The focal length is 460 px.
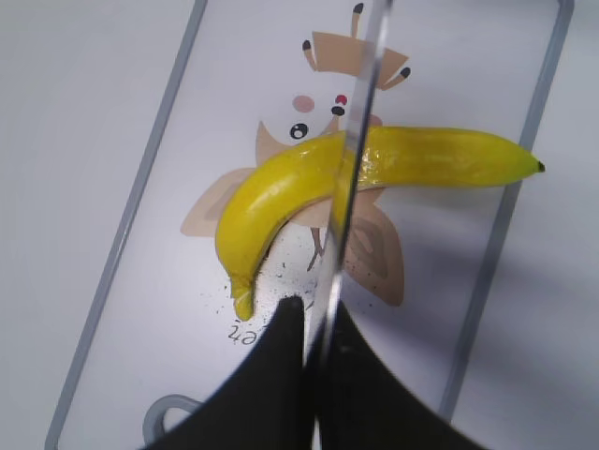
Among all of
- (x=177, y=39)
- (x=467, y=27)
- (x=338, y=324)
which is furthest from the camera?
(x=177, y=39)

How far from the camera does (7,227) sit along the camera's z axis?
0.30m

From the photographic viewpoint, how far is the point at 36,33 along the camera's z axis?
30.4 centimetres

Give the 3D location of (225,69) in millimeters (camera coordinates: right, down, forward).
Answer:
(-48, -88, 287)

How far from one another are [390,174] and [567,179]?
10.9 centimetres

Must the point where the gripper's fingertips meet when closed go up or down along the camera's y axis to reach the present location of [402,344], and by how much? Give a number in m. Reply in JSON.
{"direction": "down", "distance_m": 0.045}

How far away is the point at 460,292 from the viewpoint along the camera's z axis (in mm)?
266

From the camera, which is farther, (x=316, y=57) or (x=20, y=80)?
(x=20, y=80)

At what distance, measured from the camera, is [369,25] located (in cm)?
27.8

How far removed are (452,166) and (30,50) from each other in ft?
0.91

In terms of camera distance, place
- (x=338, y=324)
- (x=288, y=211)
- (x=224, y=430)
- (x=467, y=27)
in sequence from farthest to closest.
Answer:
(x=467, y=27) > (x=288, y=211) > (x=338, y=324) > (x=224, y=430)

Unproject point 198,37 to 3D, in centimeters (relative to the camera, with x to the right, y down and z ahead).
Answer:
(-6.5, -10.9, 29.0)

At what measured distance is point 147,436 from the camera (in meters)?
0.28

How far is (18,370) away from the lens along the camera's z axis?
0.970ft

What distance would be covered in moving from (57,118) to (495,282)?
291 mm

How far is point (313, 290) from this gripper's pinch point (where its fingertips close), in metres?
0.15

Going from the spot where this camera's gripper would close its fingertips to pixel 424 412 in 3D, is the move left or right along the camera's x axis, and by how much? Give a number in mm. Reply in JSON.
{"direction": "right", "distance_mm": 17}

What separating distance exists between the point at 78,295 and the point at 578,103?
325 mm

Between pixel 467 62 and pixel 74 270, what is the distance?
10.76 inches

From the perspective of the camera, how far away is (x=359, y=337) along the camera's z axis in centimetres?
9.5

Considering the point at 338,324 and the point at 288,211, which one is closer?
the point at 338,324

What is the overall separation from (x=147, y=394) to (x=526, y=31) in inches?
12.30

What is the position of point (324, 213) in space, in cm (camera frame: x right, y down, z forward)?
(1.3, 0.1, 27.5)

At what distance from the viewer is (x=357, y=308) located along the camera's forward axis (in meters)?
0.27

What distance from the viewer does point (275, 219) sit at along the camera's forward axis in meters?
0.25

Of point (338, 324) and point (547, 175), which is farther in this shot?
point (547, 175)

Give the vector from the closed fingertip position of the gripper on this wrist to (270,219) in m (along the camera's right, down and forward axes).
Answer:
(-0.020, -0.028, 0.131)
